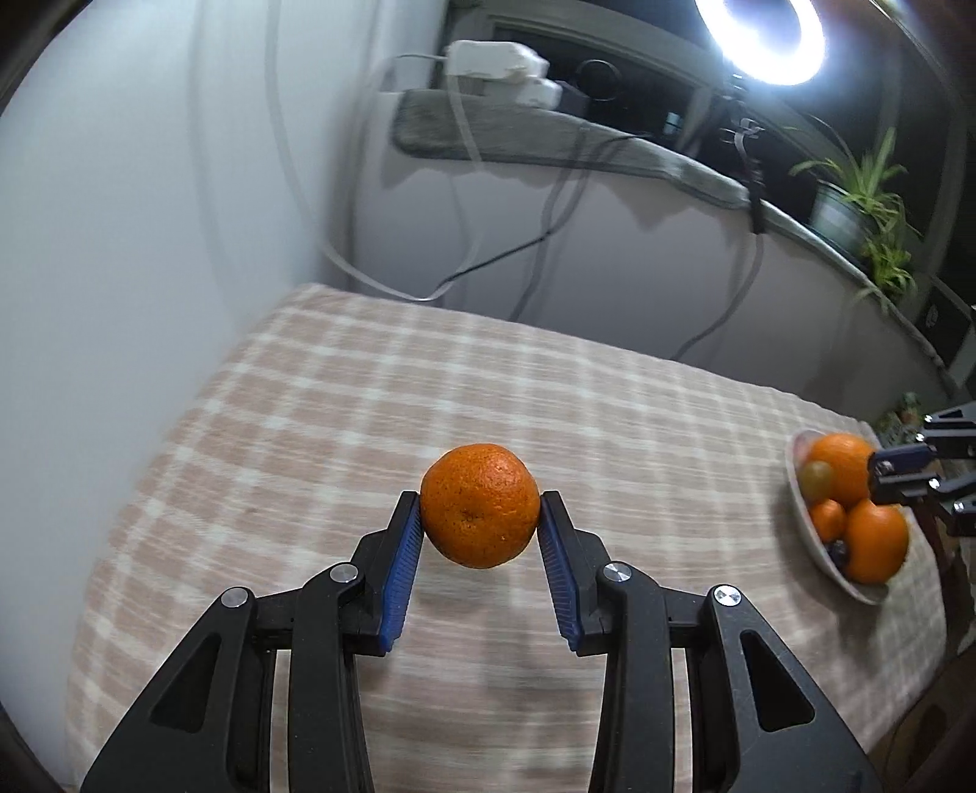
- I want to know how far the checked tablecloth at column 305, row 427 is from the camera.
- 8.0 inches
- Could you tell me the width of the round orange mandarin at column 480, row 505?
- 1.4 inches
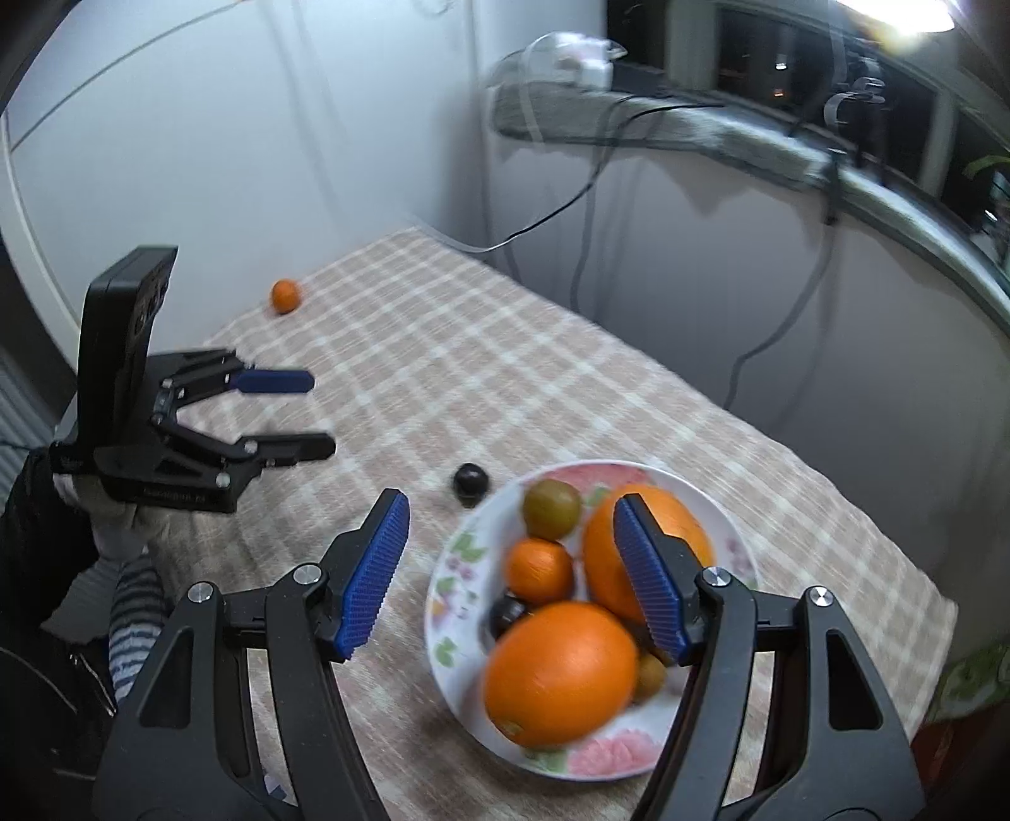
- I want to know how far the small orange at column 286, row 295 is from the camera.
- 15.1 inches
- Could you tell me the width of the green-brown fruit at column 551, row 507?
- 1.2 inches
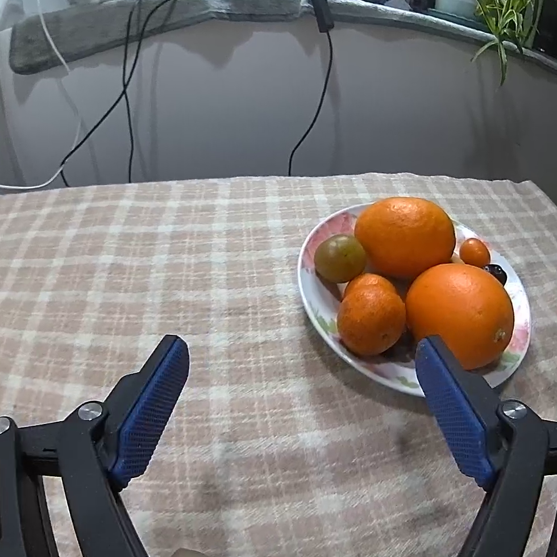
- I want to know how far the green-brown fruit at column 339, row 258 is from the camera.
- 8.7 inches
